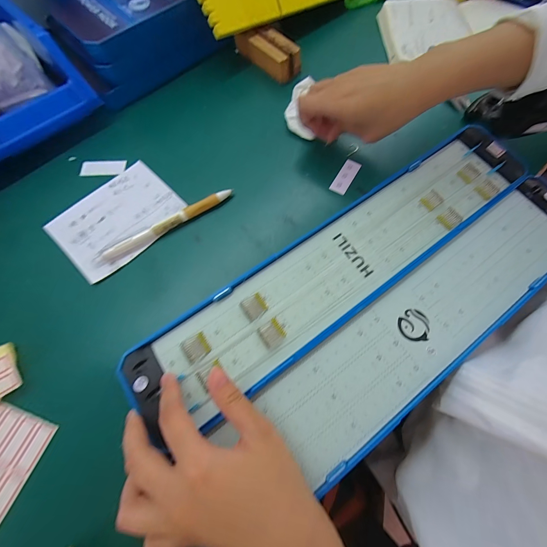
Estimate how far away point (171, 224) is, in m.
0.276
